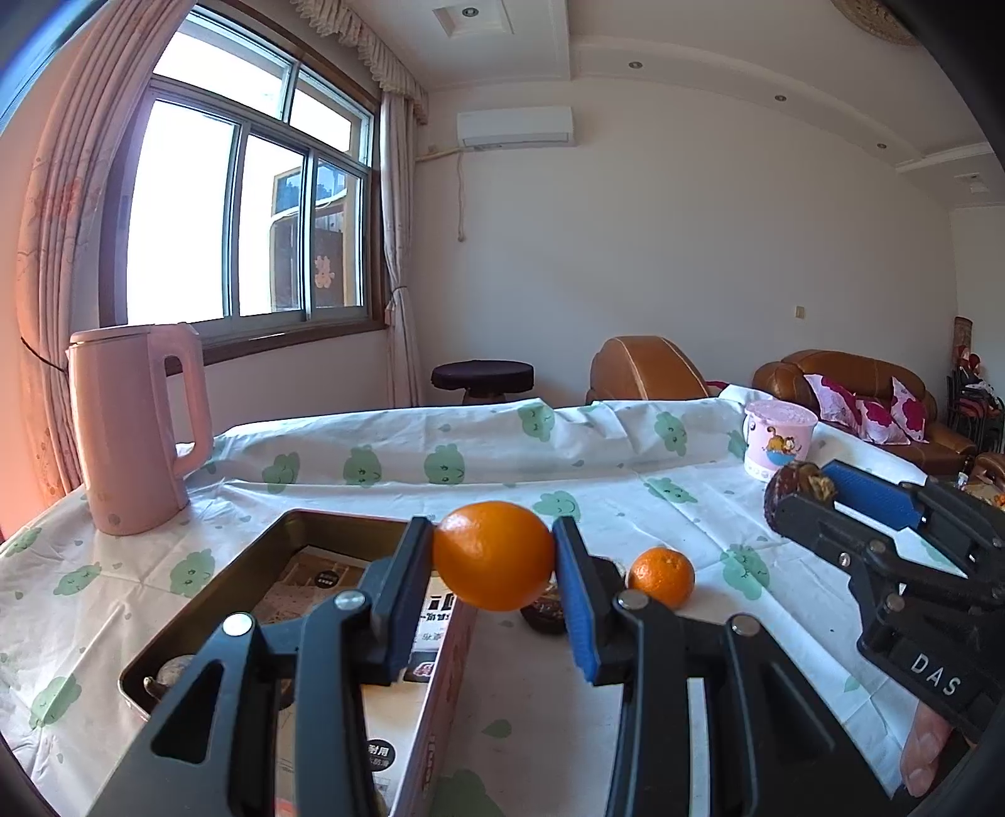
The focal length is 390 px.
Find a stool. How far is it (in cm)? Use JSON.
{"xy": [487, 381], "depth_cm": 207.8}
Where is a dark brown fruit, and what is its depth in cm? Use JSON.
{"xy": [797, 477], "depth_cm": 12.0}
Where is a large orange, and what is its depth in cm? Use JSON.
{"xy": [494, 551], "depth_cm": 10.6}
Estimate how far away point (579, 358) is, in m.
2.471
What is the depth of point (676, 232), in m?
2.099
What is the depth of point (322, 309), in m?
1.781
